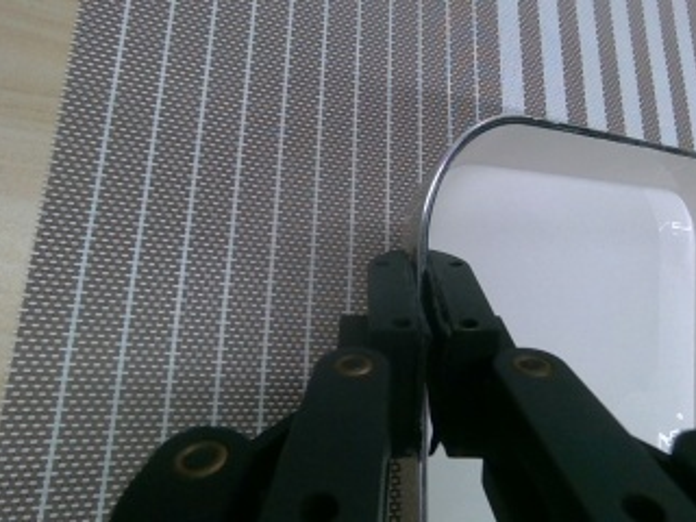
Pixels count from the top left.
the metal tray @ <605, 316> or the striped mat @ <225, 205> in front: The striped mat.
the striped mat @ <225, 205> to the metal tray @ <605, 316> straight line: 14.7 centimeters.
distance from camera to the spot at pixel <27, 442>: 12.0 centimeters.
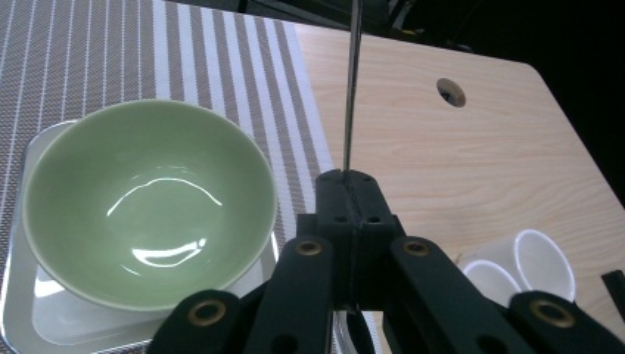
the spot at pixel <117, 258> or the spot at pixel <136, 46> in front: The spot at pixel <117, 258>.
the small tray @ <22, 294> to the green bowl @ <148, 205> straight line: 7.9 centimeters.
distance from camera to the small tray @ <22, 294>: 17.9 centimeters.
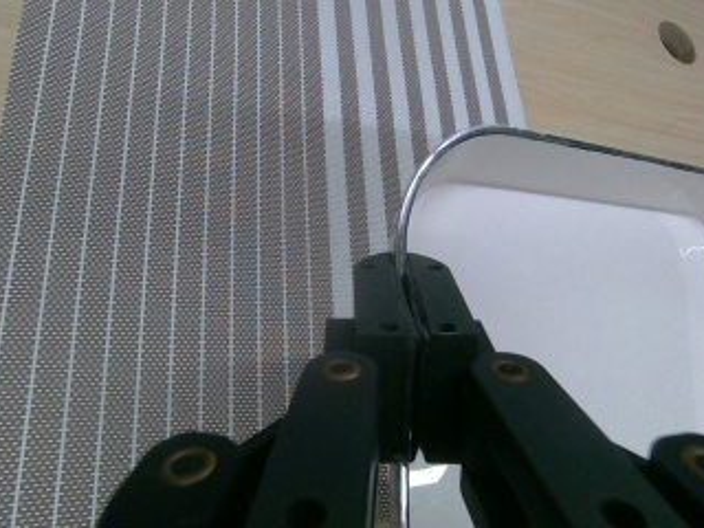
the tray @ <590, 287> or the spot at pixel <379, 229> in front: The tray @ <590, 287>.
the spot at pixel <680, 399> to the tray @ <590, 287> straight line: 5.9 centimeters.
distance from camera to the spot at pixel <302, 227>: 24.9 centimeters.
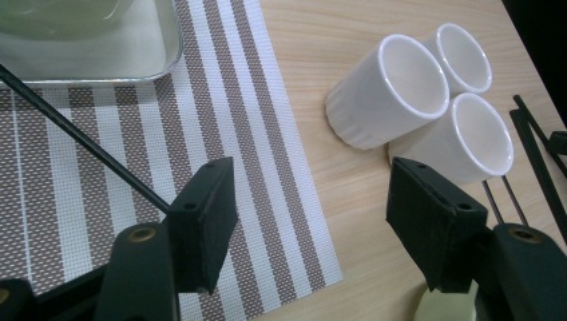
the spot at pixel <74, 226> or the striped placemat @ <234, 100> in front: The spot at pixel <74, 226>.
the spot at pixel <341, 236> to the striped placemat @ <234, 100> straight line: 12.3 centimeters.
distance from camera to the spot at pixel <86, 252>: 14.3 centimeters.
